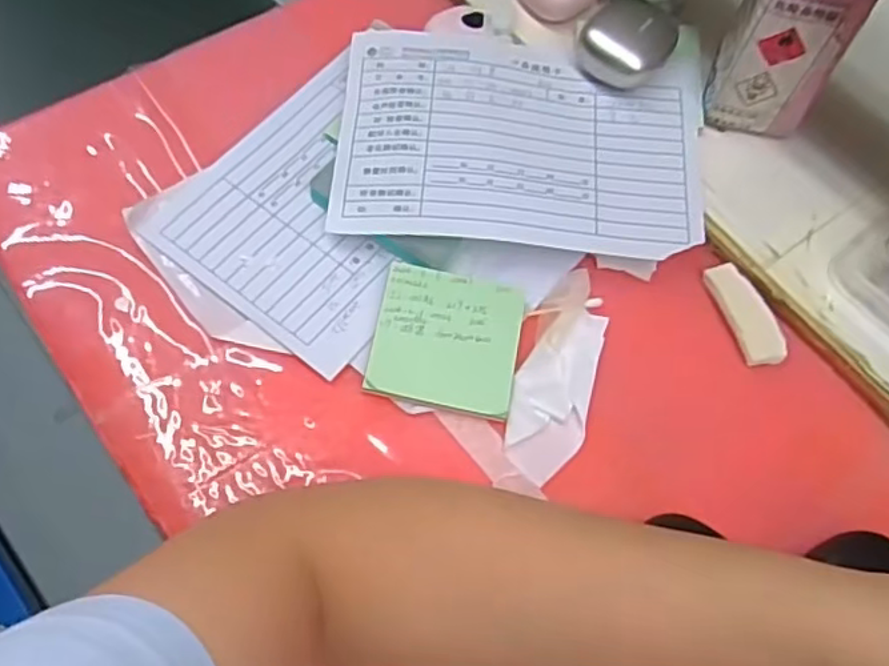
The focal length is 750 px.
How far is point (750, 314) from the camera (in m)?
0.413
